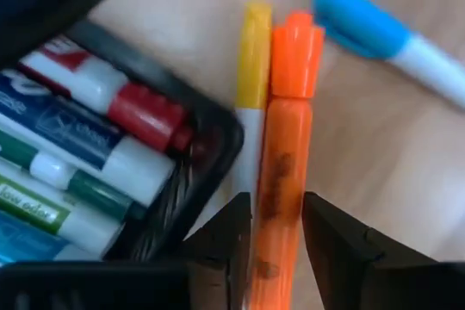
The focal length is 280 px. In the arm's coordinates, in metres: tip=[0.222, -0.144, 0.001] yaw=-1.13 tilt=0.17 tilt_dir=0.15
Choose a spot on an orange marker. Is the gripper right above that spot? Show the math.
Orange marker: at (282, 164)
Where the gripper would land: (278, 206)
Error right in the picture: about 0.000 m
Error up in the picture: about 0.019 m
Picture right, in the arm's axes = (cos(yaw), sin(yaw)) = (cos(-1.13), sin(-1.13)) = (0.427, -0.904)
Picture up, in the arm's axes = (-sin(yaw), cos(yaw)) = (0.904, 0.427)
Move = error right * picture right + error up * picture up = 0.000 * (0.427, -0.904) + 0.019 * (0.904, 0.427) = (0.017, 0.008) m
Goal = tip + move = (0.222, -0.144) + (0.017, 0.008) = (0.239, -0.136) m
Length of the move = sqrt(0.017^2 + 0.008^2) = 0.019 m
Lined up (within 0.02 m)? 0.019 < 0.02, so yes
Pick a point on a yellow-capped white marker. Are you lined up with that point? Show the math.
Yellow-capped white marker: at (252, 95)
Where the gripper would land: (278, 206)
Error right in the picture: about -0.009 m
Error up in the picture: about 0.043 m
Picture right, in the arm's axes = (cos(yaw), sin(yaw)) = (cos(-1.13), sin(-1.13)) = (0.427, -0.904)
Picture up, in the arm's axes = (-sin(yaw), cos(yaw)) = (0.904, 0.427)
Move = error right * picture right + error up * picture up = -0.009 * (0.427, -0.904) + 0.043 * (0.904, 0.427) = (0.035, 0.026) m
Goal = tip + move = (0.222, -0.144) + (0.035, 0.026) = (0.257, -0.118) m
Length of the move = sqrt(0.035^2 + 0.026^2) = 0.044 m
Lined up (within 0.02 m)? 0.044 >= 0.02, so no
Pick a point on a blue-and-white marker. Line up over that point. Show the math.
Blue-and-white marker: at (414, 47)
Where the gripper would land: (278, 206)
Error right in the picture: about 0.051 m
Error up in the picture: about 0.060 m
Picture right, in the arm's axes = (cos(yaw), sin(yaw)) = (cos(-1.13), sin(-1.13)) = (0.427, -0.904)
Picture up, in the arm's axes = (-sin(yaw), cos(yaw)) = (0.904, 0.427)
Move = error right * picture right + error up * picture up = 0.051 * (0.427, -0.904) + 0.060 * (0.904, 0.427) = (0.076, -0.020) m
Goal = tip + move = (0.222, -0.144) + (0.076, -0.020) = (0.298, -0.164) m
Length of the move = sqrt(0.076^2 + (-0.020)^2) = 0.079 m
Lined up before the move (within 0.02 m)? 0.079 >= 0.02, so no
